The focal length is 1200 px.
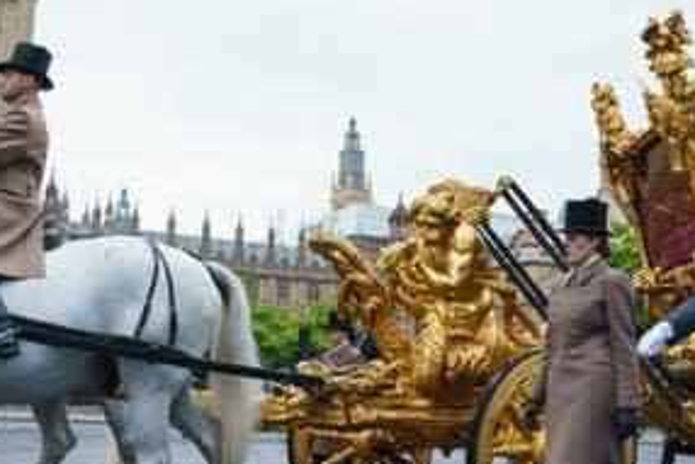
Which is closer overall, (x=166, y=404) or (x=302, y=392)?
(x=166, y=404)

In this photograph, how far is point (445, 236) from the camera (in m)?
7.01

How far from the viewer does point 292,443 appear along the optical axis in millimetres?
7773

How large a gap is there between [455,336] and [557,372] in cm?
156

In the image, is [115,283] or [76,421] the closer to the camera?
[115,283]

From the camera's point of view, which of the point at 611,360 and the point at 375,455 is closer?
the point at 611,360

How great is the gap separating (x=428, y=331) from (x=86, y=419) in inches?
907

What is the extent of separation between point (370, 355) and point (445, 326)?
318cm

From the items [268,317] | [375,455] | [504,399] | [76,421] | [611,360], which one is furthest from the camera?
[268,317]

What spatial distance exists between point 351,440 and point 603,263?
8.44 feet

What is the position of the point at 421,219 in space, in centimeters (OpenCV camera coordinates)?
(43, -7, 698)

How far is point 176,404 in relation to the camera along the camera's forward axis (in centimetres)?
668

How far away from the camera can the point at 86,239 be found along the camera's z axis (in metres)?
6.40

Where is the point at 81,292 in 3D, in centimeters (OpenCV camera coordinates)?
(-127, 29, 587)

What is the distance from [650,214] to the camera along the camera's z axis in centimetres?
830

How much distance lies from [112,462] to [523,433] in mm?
2320

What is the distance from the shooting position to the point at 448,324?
6.87m

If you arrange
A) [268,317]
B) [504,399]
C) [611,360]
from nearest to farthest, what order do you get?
[611,360] → [504,399] → [268,317]

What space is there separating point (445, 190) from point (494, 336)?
0.89 metres

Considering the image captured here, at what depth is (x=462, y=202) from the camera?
7.03 metres

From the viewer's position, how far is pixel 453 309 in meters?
6.91

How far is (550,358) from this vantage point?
5404 millimetres

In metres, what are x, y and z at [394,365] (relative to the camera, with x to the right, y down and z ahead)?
(0.28, 0.77, 6.97)
